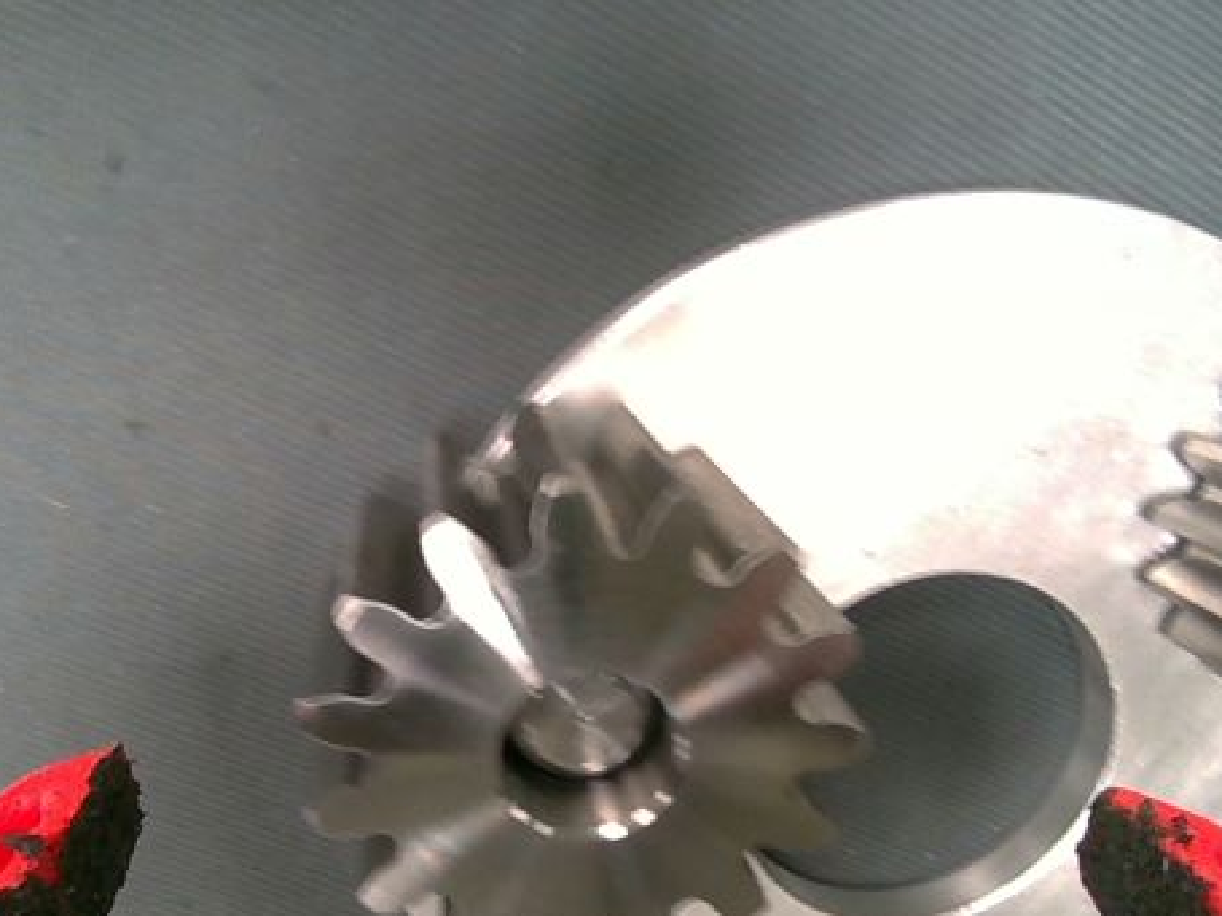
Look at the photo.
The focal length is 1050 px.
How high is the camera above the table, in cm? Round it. 12
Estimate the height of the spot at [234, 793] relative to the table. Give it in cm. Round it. 0
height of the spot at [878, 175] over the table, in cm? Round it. 0
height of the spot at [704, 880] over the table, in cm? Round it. 4
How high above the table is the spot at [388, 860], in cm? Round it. 4
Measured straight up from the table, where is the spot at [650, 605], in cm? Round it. 4
